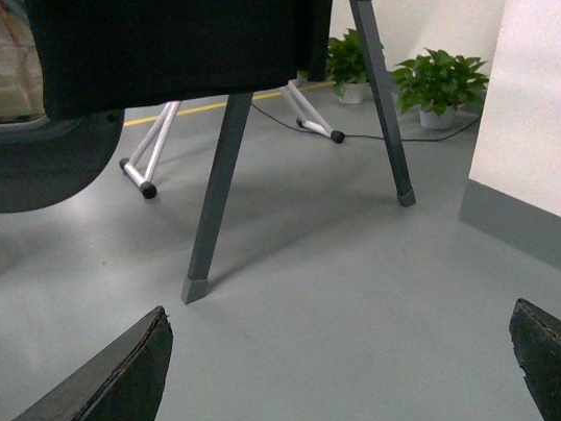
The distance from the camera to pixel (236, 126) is 0.710 metres.
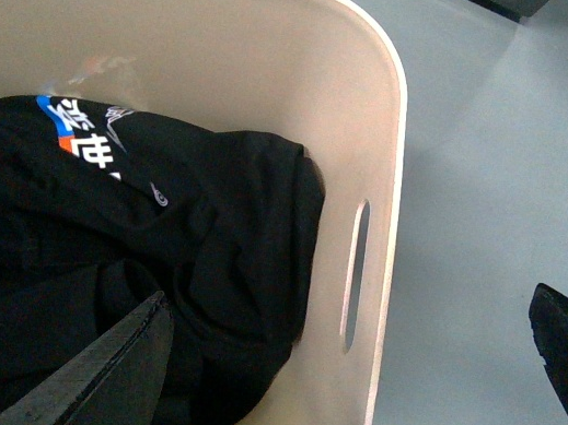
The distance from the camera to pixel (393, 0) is 0.441 metres.
